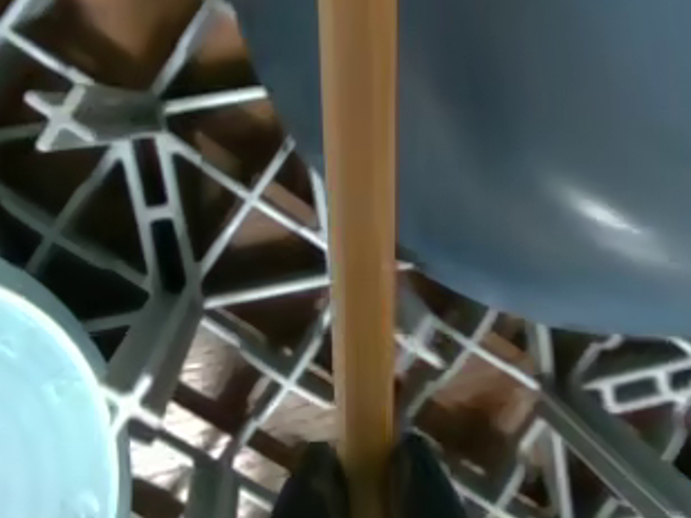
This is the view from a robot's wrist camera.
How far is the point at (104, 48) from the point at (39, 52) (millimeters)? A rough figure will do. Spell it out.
twenty millimetres

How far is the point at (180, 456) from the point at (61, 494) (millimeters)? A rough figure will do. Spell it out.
seventy-six millimetres

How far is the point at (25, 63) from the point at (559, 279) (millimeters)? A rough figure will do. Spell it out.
one hundred fifty-two millimetres

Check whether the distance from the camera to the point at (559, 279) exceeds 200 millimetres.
no

